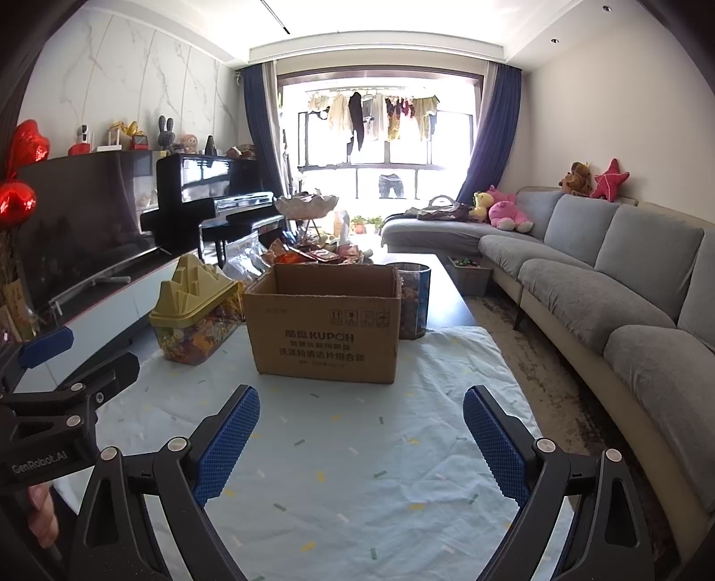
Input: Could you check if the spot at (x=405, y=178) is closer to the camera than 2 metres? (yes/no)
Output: No.
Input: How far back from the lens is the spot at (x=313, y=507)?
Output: 0.23 metres.
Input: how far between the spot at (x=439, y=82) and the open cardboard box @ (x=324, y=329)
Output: 3.38 metres.
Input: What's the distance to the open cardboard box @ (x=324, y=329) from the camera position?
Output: 0.39 metres.
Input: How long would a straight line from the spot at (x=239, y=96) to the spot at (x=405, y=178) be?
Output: 2.78 metres.
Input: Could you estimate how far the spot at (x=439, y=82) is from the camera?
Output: 2.28 metres.
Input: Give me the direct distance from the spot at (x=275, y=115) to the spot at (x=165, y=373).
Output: 2.96 metres.
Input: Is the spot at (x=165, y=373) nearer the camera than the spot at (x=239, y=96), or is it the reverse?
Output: The spot at (x=165, y=373).
